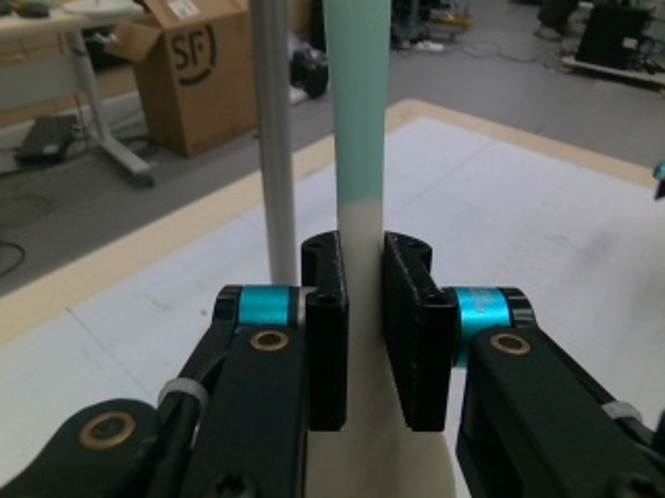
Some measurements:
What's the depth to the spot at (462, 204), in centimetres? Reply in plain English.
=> The spot at (462, 204) appears at a camera distance of 55.9 centimetres.
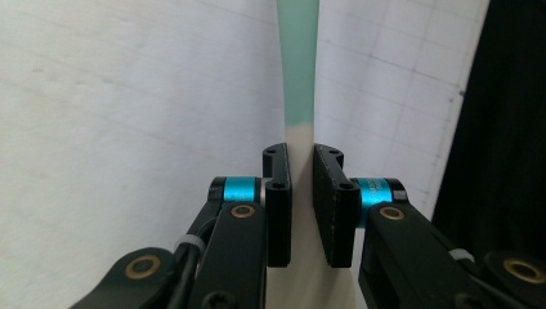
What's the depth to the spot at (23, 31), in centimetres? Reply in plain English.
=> The spot at (23, 31) appears at a camera distance of 15.4 centimetres.
